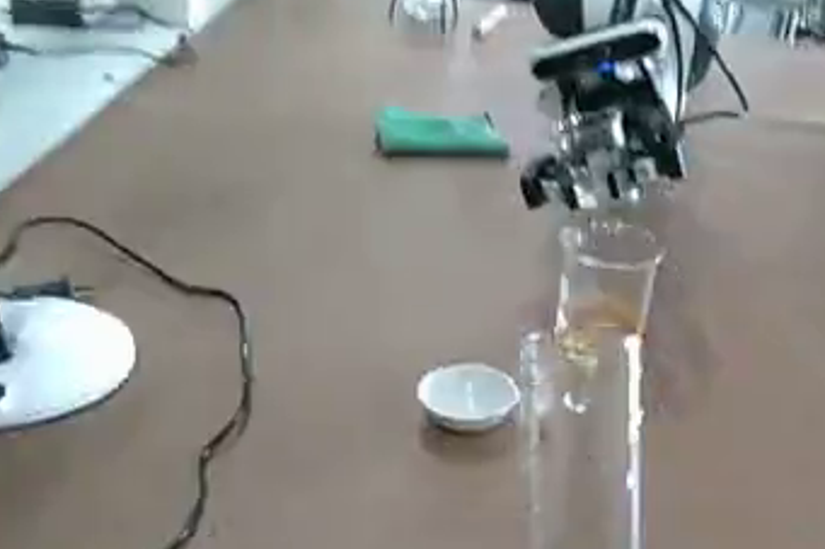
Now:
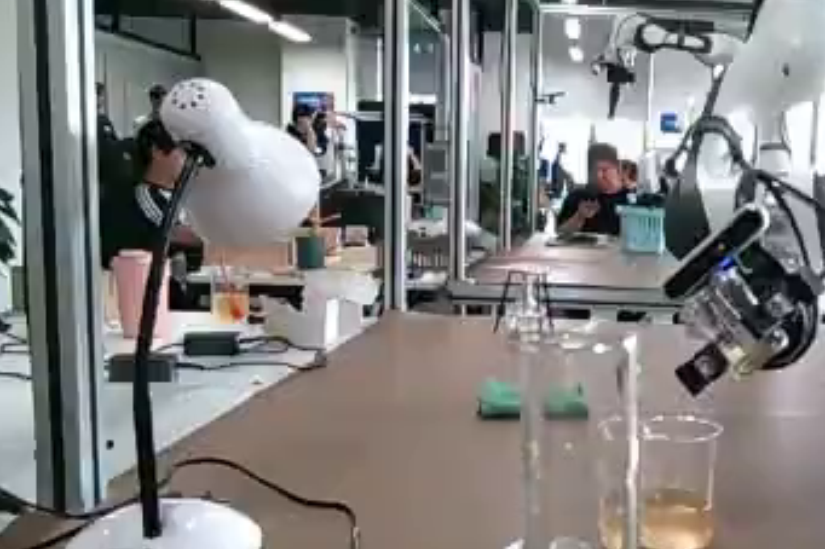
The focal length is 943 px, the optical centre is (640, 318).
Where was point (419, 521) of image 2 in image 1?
[318, 322]
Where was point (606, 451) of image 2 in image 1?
moved
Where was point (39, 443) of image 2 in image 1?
out of view
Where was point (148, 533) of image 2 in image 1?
out of view
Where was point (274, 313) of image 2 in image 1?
out of view
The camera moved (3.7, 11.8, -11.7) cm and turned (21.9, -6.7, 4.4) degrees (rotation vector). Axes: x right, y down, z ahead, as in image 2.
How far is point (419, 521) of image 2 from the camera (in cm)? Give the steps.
In image 1: (318, 322)
Lens distortion: small
Without the rotation = (318, 322) rotated by (-21.9, 6.7, -4.4) degrees = (433, 718)
Disparity in y = 718 − 521 = 197 px
Pixels from centre = 718 − 318 = 400 px
Depth = (focal length × move down − pixels from centre × move ahead) ÷ disparity = (943 × 11.8 − 400 × (-11.7)) ÷ 197 = (11127.4 − (-4680)) ÷ 197 = 15807.4 ÷ 197 = 80.2 cm
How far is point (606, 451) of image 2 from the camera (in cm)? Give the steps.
In image 1: it moved, so can't triangulate
Estimated depth ≈ 13.8 cm
